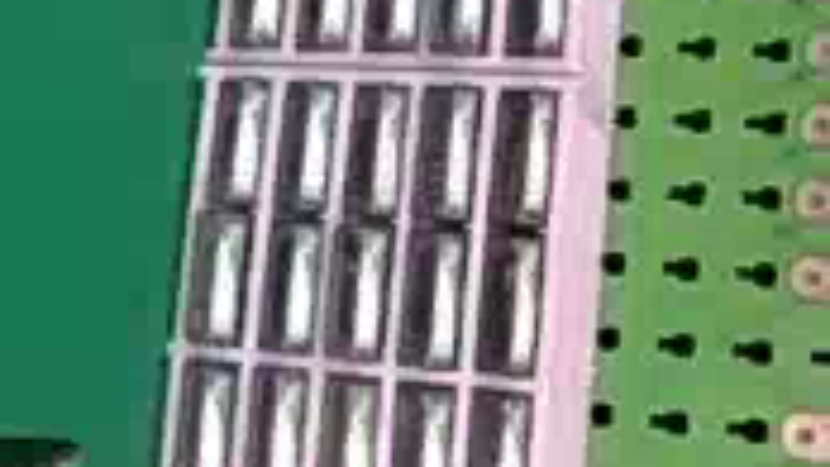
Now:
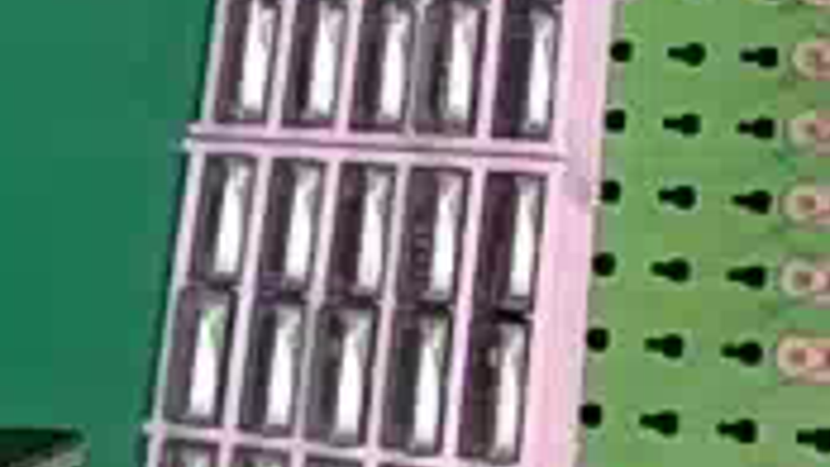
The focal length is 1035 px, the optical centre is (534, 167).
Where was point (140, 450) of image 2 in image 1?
[163, 372]
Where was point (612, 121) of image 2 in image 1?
[628, 46]
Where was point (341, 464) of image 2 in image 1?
[359, 381]
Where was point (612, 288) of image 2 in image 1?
[629, 213]
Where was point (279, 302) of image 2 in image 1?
[296, 223]
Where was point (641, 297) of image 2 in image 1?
[657, 222]
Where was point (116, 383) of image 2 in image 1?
[138, 303]
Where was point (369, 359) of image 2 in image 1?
[386, 278]
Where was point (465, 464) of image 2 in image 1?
[481, 378]
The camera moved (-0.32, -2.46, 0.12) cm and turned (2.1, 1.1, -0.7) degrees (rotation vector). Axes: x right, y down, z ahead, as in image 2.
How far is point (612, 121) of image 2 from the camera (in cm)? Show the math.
In image 1: (628, 46)
Lens distortion: small
Corrected for the turn = (628, 46) rotated by (-2.1, -1.1, 0.7) degrees = (609, 85)
Shift in y = 85 − 121 = -36 px
Pixels from centre = 85 − 167 = -82 px
Depth = (focal length × move down − pixels from centre × move ahead) ÷ shift = (1035 × (-2.46) − (-82) × 0.12) ÷ (-36) = (-2546.1 − (-9.84)) ÷ (-36) = -2536.26 ÷ (-36) = 70.5 cm
